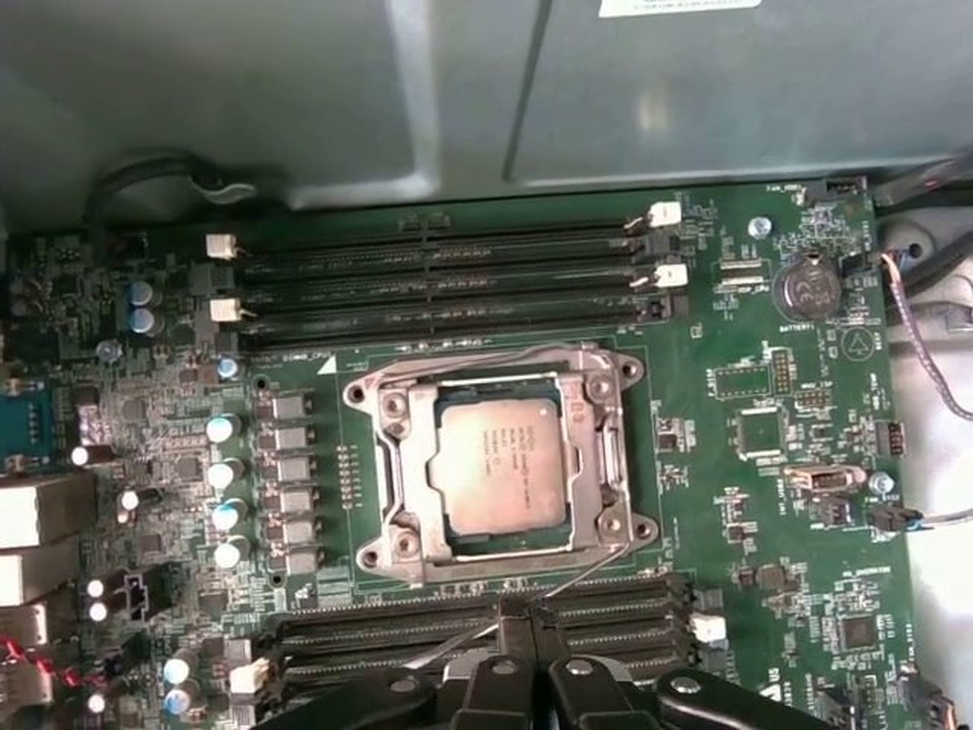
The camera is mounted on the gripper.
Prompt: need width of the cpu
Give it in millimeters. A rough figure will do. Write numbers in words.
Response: Forty-four millimetres.

